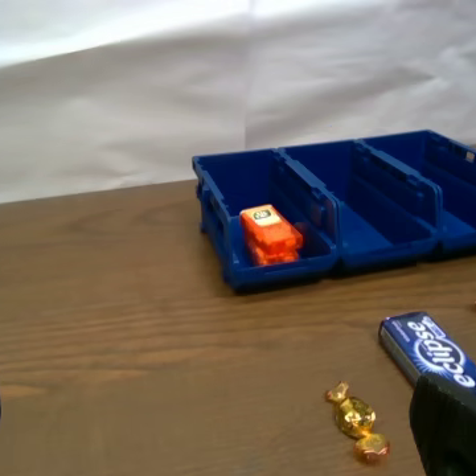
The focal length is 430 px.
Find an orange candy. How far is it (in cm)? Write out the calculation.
Pixel: (270, 234)
Edge pixels: (246, 241), (295, 228)
Apparent size = √((295 − 246)² + (241 − 228)²) = 51 px
True size ≈ 4.8 cm
Depth = focal length × true size / apparent size = 430 × 4.8 / 51 = 40.5 cm
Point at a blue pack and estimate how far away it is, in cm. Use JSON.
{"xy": [438, 356], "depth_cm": 29.2}
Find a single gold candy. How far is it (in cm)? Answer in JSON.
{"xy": [355, 417], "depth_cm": 26.9}
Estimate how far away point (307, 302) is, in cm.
38.3
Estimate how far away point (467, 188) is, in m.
0.462
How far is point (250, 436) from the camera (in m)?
0.273
